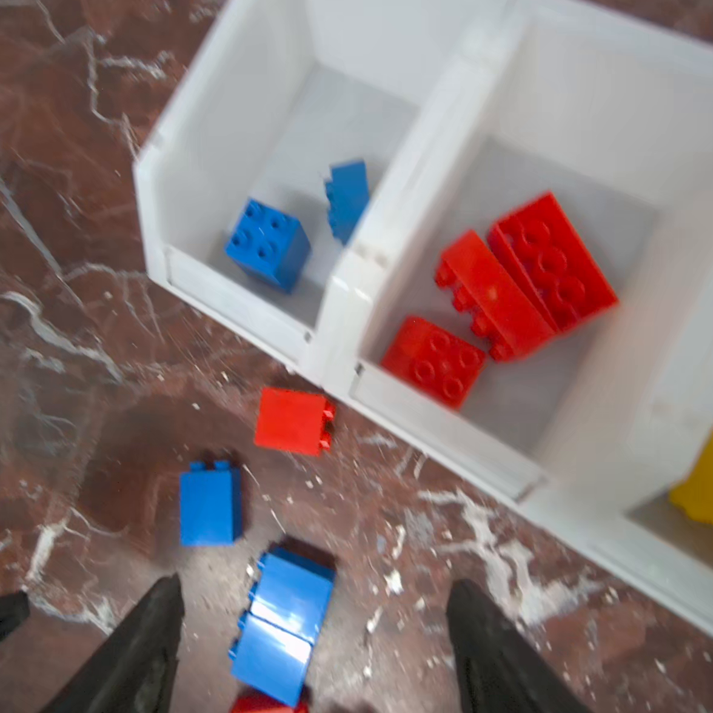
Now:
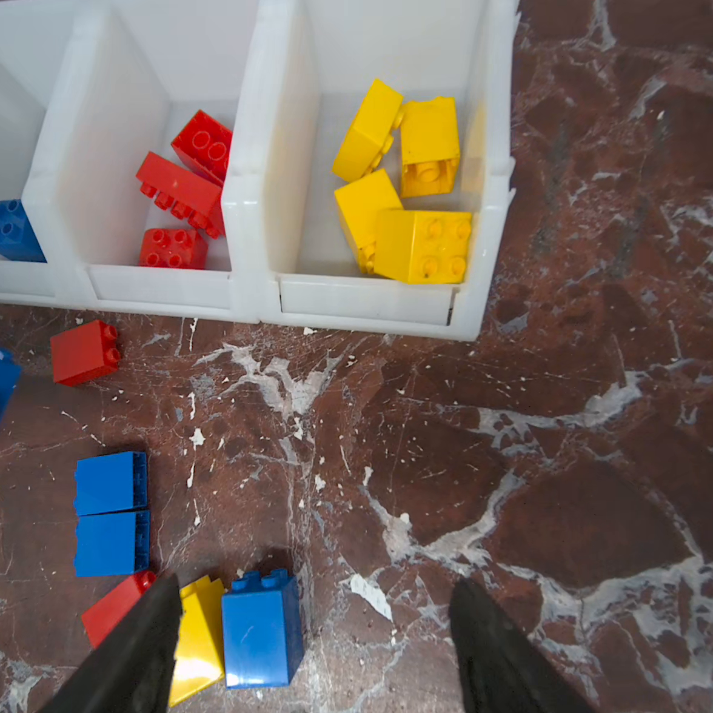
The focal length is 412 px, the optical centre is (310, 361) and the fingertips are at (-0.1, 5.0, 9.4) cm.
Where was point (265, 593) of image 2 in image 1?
out of view
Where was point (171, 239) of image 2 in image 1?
[457, 356]
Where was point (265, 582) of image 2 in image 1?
out of view
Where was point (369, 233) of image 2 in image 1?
out of view
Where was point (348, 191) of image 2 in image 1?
out of view
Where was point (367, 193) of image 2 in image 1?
out of view
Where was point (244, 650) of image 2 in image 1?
out of view
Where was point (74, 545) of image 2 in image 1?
[231, 632]
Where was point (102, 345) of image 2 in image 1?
[320, 429]
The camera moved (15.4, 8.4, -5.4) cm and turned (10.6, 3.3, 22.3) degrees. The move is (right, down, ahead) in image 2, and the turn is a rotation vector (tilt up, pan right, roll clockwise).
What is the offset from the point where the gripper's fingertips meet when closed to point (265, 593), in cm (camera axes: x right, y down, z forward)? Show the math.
Match in image 1: out of view, so can't triangulate
Estimated depth ~ 20.3 cm
Right of the camera ~ -2.2 cm
Down from the camera ~ 10.7 cm
From the fingertips = (right, down, depth) - fingertips = (-2.2, 10.7, 20.3) - (-0.1, 5.0, 9.4) = (-2.1, 5.7, 10.9) cm
Would the fingertips close on that exact spot? no
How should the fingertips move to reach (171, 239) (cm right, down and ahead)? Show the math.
Match in image 1: (457, 356)
Lens distortion: small
Without the rotation = (457, 356) rotated by (-10.6, -3.3, -22.3) degrees = (434, 380)
Shift in x = 434 - 171 = 263 px
Pixels from centre = 434 - 310 = 124 px
Depth = (focal length * move right - pixels from centre * move ahead) / shift = (412 * 15.4 - 124 * (-5.4)) / 263 = (6344.8 - (-669.6)) / 263 = 7014.4 / 263 = 26.7 cm
Right of the camera ~ -9.0 cm
Down from the camera ~ -7.4 cm
From the fingertips = (right, down, depth) - fingertips = (-9.0, -7.4, 26.7) - (-0.1, 5.0, 9.4) = (-8.9, -12.4, 17.3) cm
Would the fingertips close on that exact spot? no
